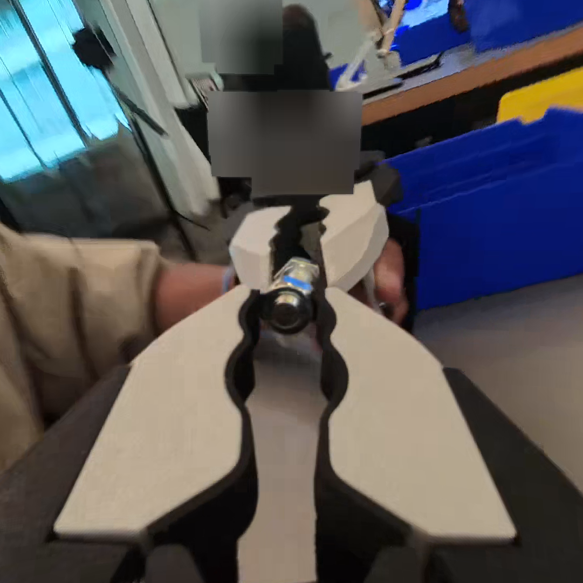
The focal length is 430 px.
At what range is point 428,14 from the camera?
3.506 metres

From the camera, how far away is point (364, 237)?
6.71 inches

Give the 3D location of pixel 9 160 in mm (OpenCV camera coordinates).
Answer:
(-2834, -1280, 4476)

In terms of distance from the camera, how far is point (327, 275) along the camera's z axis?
0.154 meters

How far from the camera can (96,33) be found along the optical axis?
11.415 ft

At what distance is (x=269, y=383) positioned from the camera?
38.0 centimetres

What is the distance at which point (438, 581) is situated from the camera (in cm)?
5.8

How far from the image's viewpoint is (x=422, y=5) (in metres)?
3.485

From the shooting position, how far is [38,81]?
14.456 ft

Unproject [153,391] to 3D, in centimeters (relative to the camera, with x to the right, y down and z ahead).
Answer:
(-2.8, 2.1, 8.5)

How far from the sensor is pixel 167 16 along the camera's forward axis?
4807 millimetres
